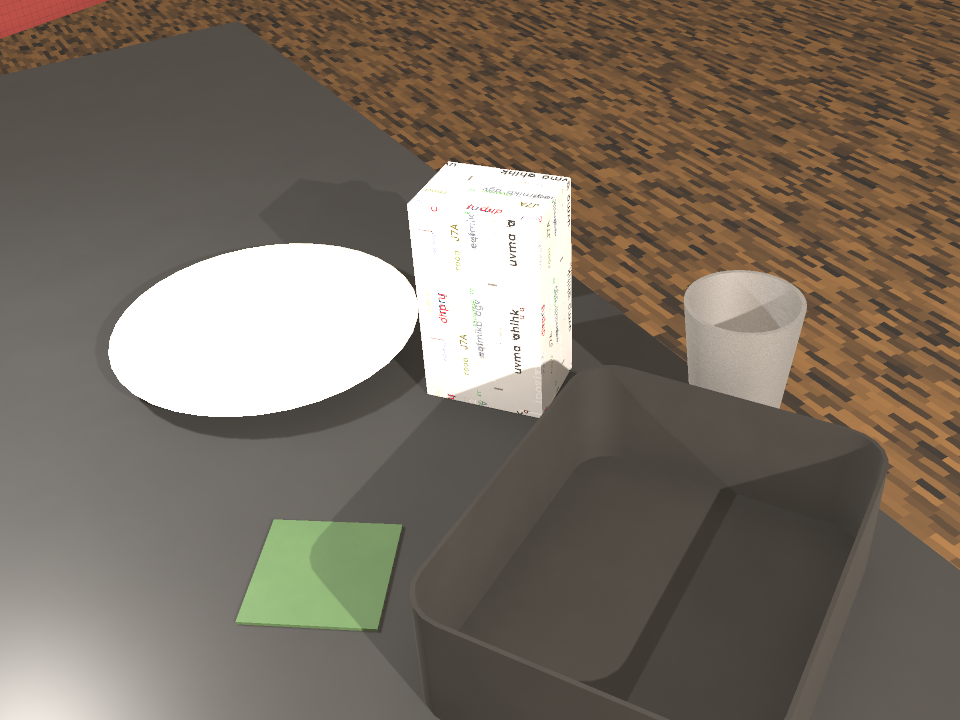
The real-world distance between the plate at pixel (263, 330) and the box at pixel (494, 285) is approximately 249 mm.
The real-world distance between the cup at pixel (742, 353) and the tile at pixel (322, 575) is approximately 295 mm.
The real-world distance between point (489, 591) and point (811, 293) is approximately 1654 mm.
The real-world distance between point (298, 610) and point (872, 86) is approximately 2749 mm.
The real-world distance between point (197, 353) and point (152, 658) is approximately 304 mm.
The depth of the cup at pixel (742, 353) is 669 mm.
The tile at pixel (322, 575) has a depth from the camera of 667 mm.
